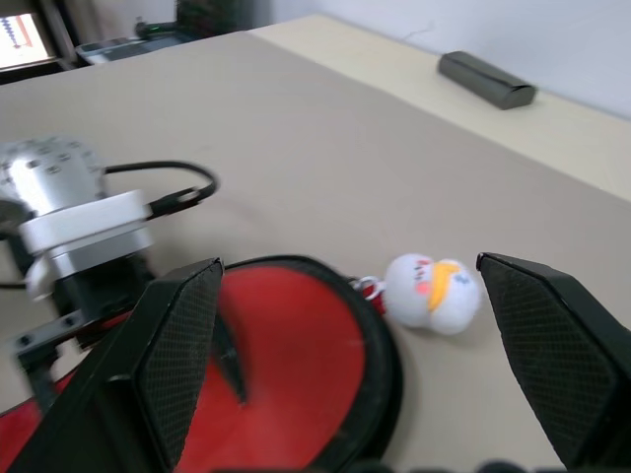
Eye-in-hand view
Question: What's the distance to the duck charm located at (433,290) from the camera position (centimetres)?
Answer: 25.8 centimetres.

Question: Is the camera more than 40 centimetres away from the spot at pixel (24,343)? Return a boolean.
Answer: False

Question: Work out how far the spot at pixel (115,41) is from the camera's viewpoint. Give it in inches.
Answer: 42.6 inches.

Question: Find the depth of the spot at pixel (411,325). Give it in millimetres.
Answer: 280 millimetres.

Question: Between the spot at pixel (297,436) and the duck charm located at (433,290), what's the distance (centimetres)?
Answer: 12.5 centimetres.

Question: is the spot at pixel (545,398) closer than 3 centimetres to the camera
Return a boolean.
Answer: False

